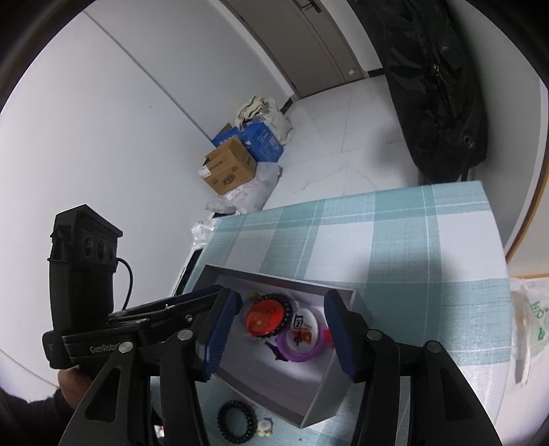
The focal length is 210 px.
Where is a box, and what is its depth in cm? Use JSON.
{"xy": [229, 166], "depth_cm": 105.8}
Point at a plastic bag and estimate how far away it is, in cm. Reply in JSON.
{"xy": [248, 199], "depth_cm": 106.6}
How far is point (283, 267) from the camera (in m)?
0.255
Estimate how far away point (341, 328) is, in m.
0.082
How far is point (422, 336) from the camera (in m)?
0.126
